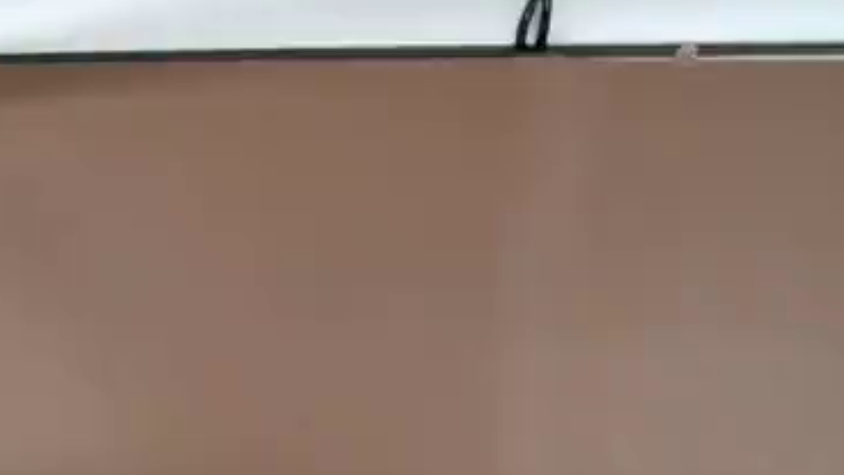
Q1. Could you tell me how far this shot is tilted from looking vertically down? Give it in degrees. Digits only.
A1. 18

